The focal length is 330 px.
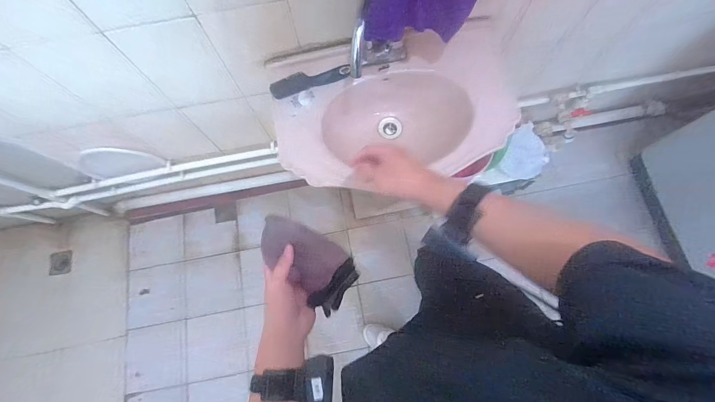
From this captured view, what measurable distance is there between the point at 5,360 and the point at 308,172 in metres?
1.482

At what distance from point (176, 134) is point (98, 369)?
1.146m

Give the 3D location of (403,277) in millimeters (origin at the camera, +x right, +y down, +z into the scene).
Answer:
(196, 331, 1420)

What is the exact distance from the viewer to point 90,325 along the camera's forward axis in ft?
4.680

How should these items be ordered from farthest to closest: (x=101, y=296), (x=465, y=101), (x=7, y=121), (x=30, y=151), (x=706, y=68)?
(x=101, y=296)
(x=706, y=68)
(x=30, y=151)
(x=7, y=121)
(x=465, y=101)

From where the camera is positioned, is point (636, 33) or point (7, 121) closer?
point (7, 121)

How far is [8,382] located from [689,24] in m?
2.685

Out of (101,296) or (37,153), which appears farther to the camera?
(101,296)

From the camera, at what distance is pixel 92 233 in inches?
55.03

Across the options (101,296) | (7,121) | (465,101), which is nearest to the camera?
(465,101)

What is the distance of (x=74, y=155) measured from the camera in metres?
1.048

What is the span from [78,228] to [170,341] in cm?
62.9

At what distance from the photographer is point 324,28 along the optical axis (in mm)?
809

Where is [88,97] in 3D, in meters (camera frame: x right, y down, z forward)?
(-0.727, -0.279, 0.889)

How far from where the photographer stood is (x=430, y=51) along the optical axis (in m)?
0.837

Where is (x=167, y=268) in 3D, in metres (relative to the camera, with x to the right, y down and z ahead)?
(-0.815, 0.291, 1.412)

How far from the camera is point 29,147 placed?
3.301 feet

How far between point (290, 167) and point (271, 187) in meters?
0.641

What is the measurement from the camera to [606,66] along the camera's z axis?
113.4cm

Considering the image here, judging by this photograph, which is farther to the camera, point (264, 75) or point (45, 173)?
point (45, 173)

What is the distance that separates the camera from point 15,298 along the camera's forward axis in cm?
129.4

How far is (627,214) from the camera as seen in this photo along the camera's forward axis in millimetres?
1397

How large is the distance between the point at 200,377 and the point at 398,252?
0.917 metres
